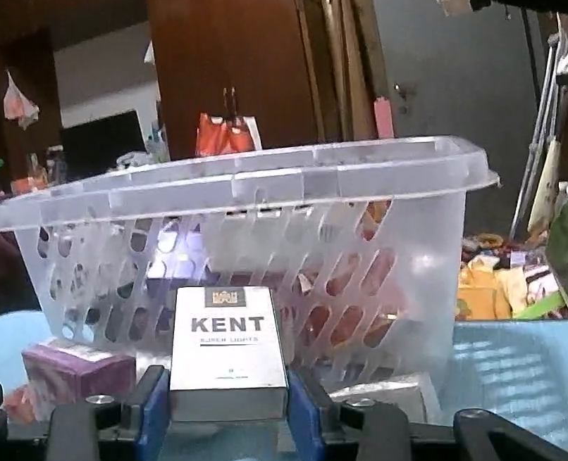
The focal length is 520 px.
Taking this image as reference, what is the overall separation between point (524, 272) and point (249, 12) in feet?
6.232

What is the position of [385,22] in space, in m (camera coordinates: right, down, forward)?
(0.537, -1.064, 2.522)

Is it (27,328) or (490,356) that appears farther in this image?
(27,328)

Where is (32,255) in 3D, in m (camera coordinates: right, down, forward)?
(-0.151, 0.014, 0.291)

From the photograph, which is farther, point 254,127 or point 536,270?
point 254,127

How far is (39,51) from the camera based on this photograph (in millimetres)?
3195

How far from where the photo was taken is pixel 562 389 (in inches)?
9.83

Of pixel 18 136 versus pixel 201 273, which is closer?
pixel 201 273

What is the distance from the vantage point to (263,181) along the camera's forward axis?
0.752 ft

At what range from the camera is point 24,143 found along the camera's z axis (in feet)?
10.130

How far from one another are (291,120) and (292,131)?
5.4cm

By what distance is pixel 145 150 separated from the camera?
9.755ft

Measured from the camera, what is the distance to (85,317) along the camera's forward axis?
11.44 inches

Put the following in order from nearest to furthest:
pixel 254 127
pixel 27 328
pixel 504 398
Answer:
1. pixel 504 398
2. pixel 27 328
3. pixel 254 127

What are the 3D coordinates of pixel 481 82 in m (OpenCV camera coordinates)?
(1.013, -0.751, 2.470)

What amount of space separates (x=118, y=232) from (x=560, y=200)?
57.70 inches

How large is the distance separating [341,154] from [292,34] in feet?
6.995

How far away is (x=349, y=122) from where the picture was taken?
2672mm

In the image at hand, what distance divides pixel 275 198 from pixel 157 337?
0.367 ft

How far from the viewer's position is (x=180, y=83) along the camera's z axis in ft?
8.402

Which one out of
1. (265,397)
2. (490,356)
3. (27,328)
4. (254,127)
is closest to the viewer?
(265,397)

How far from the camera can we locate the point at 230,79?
248.2 centimetres

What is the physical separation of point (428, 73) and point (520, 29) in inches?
22.10
